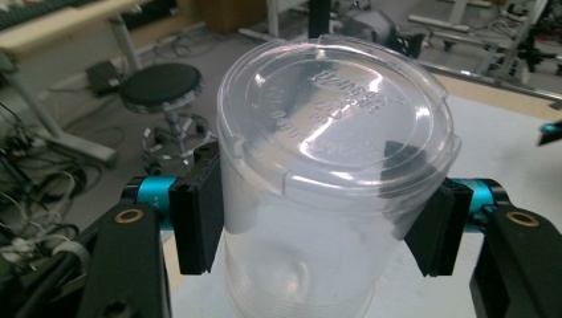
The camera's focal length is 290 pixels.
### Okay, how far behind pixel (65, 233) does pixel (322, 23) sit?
0.8 feet

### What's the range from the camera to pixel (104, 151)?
4.5 feet

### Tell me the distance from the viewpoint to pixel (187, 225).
0.3 feet

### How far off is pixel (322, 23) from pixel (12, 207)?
5.2 feet

